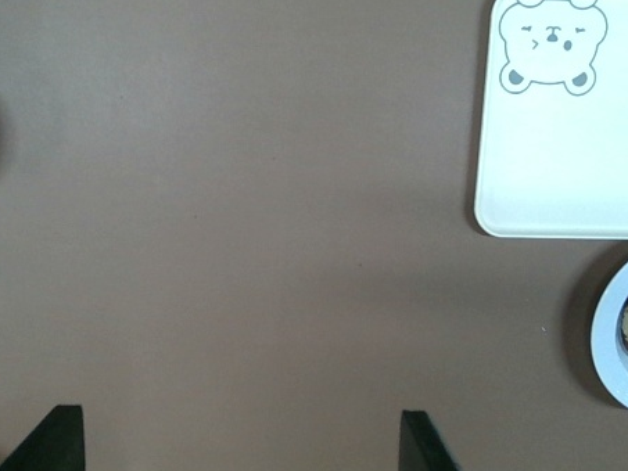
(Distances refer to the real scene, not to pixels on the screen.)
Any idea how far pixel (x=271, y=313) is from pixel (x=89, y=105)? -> 0.299 m.
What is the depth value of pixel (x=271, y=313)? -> 0.607 m.
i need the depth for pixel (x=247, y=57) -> 0.557 m.
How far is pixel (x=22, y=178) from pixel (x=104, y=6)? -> 0.201 m.
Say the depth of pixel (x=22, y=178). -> 0.556 m.
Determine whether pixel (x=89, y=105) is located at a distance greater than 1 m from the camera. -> No.
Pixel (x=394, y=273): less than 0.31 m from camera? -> No.
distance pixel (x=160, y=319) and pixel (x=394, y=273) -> 0.269 m.
